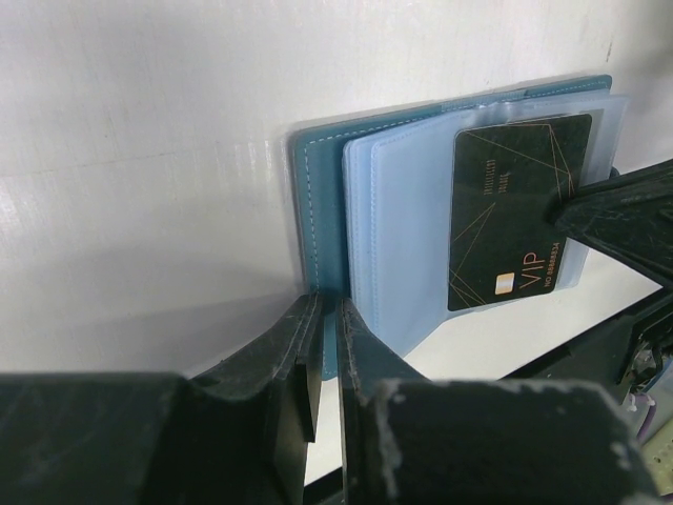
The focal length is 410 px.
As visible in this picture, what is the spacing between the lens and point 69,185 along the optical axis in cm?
10.1

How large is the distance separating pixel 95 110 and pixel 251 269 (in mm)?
63

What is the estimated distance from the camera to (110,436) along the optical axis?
3.1 cm

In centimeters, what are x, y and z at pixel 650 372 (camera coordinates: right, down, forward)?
(32.0, 12.1, 42.1)

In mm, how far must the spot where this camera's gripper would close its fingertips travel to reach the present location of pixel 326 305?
4

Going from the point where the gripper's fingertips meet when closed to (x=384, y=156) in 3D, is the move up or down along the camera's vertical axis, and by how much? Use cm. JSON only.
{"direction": "up", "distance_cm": 4.9}

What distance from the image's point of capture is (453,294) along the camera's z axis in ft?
0.624

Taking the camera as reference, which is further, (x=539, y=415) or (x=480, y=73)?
(x=480, y=73)

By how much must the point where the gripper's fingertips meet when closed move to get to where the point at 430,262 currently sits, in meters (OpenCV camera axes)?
(0.042, -0.014, 0.022)

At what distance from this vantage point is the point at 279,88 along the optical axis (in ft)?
0.385

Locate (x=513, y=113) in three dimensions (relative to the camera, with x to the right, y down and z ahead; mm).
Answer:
(67, -56, 159)

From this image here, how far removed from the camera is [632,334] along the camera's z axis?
360 mm

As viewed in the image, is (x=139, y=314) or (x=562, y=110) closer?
(x=139, y=314)

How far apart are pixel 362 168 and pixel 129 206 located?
0.225 feet

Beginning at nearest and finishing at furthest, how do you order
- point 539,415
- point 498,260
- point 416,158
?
point 539,415, point 416,158, point 498,260

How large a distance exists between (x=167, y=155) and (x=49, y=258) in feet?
0.131

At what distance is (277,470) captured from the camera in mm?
68

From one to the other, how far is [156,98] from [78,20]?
2.1cm

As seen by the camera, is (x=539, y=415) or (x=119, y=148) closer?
(x=539, y=415)

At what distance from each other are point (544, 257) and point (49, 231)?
0.631 ft

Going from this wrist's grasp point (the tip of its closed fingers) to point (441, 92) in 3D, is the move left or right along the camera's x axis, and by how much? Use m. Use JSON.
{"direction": "right", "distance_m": 0.041}

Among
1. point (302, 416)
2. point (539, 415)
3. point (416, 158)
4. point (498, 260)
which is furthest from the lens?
point (498, 260)

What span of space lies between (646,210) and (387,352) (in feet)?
0.438

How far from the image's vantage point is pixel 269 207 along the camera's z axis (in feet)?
0.432

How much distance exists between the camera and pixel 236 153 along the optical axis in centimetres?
11.9

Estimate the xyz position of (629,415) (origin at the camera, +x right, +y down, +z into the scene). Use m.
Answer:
(0.330, 0.181, 0.466)

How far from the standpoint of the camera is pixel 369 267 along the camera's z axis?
0.152 m
